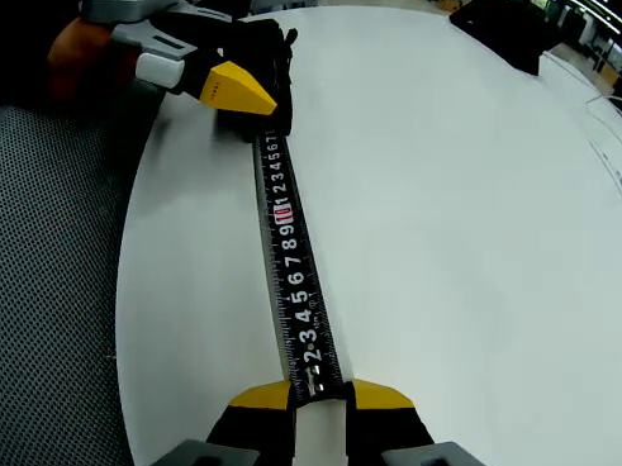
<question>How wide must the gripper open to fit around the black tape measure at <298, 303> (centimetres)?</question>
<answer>2.5</answer>
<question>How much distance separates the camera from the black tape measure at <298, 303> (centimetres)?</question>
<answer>12.3</answer>
